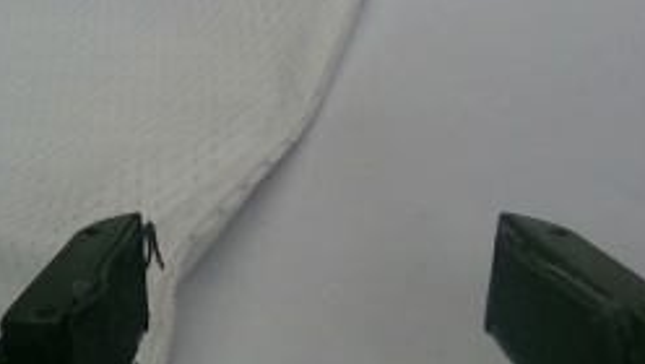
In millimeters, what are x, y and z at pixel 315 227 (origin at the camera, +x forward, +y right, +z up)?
(185, -3, -15)

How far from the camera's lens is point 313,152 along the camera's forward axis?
20.2 cm

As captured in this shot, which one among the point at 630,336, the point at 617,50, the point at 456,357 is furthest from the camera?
the point at 617,50

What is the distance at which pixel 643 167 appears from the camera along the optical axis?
192mm

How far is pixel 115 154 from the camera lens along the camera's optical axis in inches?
8.11

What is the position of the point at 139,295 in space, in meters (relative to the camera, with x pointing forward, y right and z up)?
(0.094, -0.032, -0.019)

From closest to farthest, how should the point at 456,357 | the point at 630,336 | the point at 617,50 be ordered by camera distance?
the point at 630,336, the point at 456,357, the point at 617,50

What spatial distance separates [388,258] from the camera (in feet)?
0.582

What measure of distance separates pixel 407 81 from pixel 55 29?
15.7cm

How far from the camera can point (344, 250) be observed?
7.06 inches

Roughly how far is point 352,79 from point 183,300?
10.5 centimetres

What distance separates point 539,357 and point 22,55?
23.9 cm

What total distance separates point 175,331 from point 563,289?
11.8 cm

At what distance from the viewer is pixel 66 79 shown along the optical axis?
0.230m

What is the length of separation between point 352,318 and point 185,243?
0.058 metres

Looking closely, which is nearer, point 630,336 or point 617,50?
point 630,336

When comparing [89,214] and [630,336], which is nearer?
[630,336]

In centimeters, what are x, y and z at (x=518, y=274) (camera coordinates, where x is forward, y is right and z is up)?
(9.3, 3.1, -1.5)

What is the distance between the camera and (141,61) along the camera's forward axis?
9.18 inches

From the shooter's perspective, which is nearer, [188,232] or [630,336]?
[630,336]

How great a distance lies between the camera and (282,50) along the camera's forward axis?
0.754ft

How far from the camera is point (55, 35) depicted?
0.808ft

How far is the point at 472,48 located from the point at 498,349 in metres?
0.118
